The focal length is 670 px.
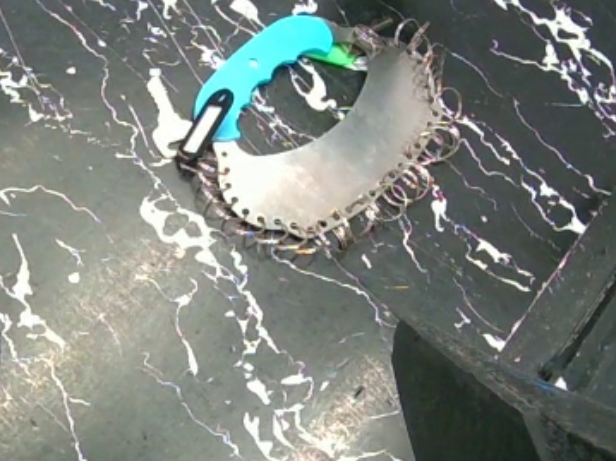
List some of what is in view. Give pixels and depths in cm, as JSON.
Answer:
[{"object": "worktop", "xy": [96, 348], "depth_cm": 32.3}]

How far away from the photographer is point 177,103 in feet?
1.283

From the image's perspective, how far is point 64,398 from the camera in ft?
1.014

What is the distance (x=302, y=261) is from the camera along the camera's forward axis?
14.95 inches

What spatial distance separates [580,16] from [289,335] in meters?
0.343

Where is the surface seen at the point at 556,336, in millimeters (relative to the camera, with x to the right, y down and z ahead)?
(146, 64, 422)

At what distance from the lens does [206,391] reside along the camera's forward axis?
0.334m

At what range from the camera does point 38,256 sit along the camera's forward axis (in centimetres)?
33.0

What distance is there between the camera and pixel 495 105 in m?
0.470

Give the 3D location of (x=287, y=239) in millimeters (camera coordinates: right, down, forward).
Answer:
(-12, 5, 383)

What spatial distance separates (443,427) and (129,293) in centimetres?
24.5

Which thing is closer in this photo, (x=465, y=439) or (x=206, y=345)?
(x=465, y=439)

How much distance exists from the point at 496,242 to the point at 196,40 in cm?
22.1

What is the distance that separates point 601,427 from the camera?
0.090 metres

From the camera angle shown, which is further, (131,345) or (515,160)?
(515,160)

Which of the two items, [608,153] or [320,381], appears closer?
[320,381]

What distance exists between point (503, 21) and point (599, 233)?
0.536 ft

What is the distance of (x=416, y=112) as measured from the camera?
43.9cm
